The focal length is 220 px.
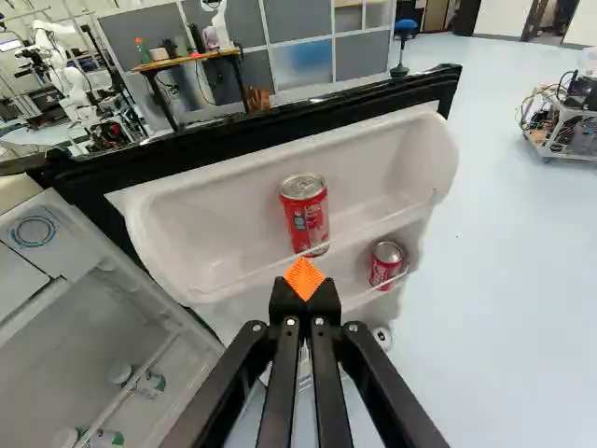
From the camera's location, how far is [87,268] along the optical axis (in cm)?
32.1

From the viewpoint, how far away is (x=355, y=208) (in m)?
0.322

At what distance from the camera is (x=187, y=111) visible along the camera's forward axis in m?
2.696

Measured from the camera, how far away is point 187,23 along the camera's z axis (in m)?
2.188

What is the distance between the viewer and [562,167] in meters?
1.419

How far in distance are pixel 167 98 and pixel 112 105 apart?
62.2 cm

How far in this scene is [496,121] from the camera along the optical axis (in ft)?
6.383

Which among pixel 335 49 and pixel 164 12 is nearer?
pixel 164 12

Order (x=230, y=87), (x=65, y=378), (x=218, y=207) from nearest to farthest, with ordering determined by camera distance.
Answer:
(x=218, y=207) < (x=65, y=378) < (x=230, y=87)

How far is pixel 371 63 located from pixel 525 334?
353.3cm

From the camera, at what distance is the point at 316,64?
9.343 feet

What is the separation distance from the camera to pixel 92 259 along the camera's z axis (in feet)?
1.061

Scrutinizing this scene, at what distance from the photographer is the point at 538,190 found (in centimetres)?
128.5

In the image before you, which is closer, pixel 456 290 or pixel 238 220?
pixel 238 220

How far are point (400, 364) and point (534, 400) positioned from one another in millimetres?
373

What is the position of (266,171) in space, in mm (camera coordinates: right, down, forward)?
(-44, -67, 239)

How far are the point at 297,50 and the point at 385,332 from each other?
326.9 cm

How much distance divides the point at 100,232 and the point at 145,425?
1.795 feet

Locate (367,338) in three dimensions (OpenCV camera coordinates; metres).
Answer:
(0.033, 0.056, 0.120)

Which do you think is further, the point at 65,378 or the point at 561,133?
the point at 561,133

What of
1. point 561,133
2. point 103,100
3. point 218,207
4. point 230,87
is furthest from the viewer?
point 230,87

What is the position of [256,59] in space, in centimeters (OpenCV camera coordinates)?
(-59.1, -206.3, 261.7)

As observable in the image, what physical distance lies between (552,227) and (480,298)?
0.661m
